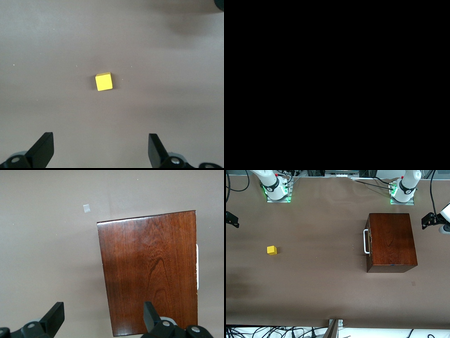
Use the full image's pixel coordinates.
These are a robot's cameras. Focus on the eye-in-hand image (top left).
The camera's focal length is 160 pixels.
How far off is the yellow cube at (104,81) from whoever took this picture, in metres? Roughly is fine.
~0.53 metres
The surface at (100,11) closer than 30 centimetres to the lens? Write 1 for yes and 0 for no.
0
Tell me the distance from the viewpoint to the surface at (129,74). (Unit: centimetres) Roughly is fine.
~57 centimetres
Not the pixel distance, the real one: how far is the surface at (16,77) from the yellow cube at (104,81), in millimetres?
~318 millimetres
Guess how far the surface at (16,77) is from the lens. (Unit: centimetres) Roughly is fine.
~58 centimetres
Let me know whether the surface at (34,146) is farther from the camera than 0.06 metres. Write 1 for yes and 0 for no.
1
